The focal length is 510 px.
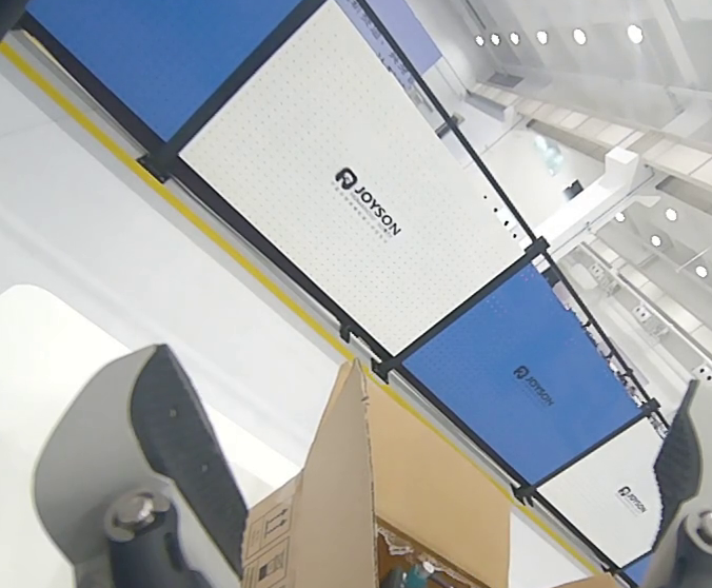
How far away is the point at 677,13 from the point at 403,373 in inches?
228.97

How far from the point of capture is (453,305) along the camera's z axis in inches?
105.34

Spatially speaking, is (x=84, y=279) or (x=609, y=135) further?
(x=609, y=135)

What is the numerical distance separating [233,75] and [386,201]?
0.81 m

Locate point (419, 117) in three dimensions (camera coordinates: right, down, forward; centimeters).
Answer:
(28.3, -77.0, 229.0)

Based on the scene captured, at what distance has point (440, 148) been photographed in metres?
2.34

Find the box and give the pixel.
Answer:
(335, 518)

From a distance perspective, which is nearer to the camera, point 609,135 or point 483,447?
point 483,447

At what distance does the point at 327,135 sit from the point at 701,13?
558.8 cm

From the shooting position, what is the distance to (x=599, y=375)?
2899 millimetres

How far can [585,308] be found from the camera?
2.75 meters

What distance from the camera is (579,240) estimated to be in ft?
23.58

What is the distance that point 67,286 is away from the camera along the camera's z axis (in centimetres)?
157.7

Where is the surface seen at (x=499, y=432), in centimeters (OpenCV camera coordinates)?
(90.7, 87.2, 303.7)

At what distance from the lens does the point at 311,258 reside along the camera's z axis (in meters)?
2.55

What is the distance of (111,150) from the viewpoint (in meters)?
2.28

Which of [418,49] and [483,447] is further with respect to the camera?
[418,49]

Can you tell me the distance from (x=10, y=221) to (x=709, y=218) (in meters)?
7.31
